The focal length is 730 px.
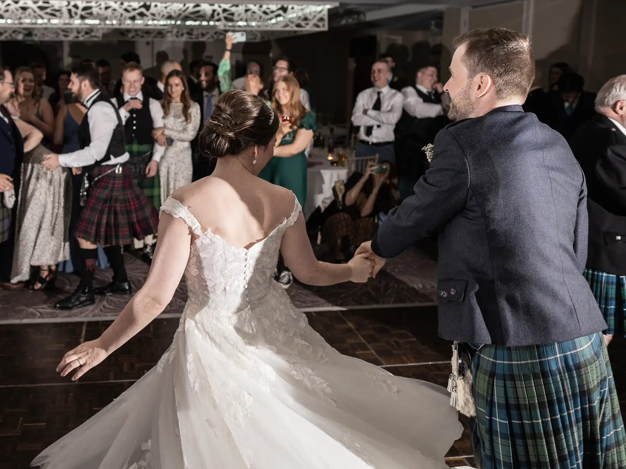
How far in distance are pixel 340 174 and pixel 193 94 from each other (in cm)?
165

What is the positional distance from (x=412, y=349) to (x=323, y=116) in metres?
4.57

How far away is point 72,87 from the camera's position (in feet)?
15.5

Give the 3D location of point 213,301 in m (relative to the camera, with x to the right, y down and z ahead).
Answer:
(-0.30, 0.20, 2.20)

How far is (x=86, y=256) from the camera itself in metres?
4.75

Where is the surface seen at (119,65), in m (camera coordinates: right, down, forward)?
(-2.03, -1.77, 7.65)

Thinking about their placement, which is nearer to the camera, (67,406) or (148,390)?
(148,390)

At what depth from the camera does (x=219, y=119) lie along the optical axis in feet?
6.93

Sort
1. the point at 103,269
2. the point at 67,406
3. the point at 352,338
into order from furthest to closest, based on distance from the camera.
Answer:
the point at 103,269, the point at 352,338, the point at 67,406

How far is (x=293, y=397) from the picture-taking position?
7.05ft

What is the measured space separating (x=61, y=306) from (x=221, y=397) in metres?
3.02

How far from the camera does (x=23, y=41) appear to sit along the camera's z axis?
727 centimetres

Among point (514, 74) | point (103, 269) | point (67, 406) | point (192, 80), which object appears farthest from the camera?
point (192, 80)

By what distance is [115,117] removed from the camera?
15.3 ft

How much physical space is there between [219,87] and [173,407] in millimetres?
5579

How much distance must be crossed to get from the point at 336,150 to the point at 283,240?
4.50 meters

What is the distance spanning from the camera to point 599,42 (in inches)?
275

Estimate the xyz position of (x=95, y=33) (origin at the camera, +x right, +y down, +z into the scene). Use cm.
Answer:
(-227, -210, 762)

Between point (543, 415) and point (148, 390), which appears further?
point (148, 390)

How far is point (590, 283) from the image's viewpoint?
3.48 meters

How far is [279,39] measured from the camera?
822cm

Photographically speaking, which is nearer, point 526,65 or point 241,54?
point 526,65

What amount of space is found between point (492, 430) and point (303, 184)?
12.4ft
